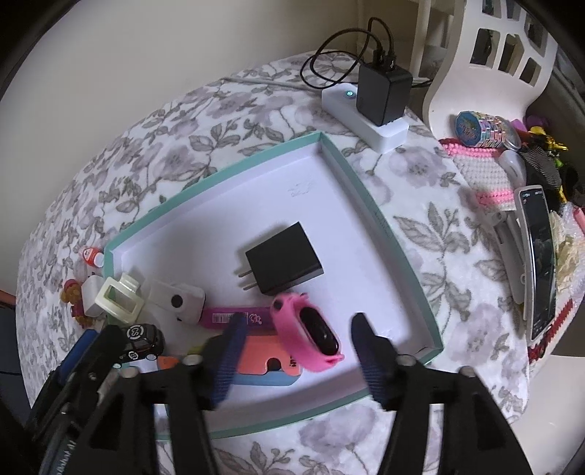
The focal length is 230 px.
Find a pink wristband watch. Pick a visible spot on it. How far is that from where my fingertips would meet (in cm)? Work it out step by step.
Where the fingertips would meet: pixel (298, 319), depth ≈ 12.9 cm
Pink wristband watch: pixel (305, 335), depth ≈ 15.5 cm
Forward = object depth - fingertip depth = 15.5 - 12.9 = 2.6 cm
Right of the fingertips ≈ 0.5 cm
Down from the fingertips ≈ 1.9 cm
Distance = √(forward² + right² + down²) = √(2.6² + 0.5² + 1.9²) = 3.3 cm
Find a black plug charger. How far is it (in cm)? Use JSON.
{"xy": [382, 86], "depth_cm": 15.2}
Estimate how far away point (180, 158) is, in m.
0.26
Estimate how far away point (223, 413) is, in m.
0.17
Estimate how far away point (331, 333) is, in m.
0.16
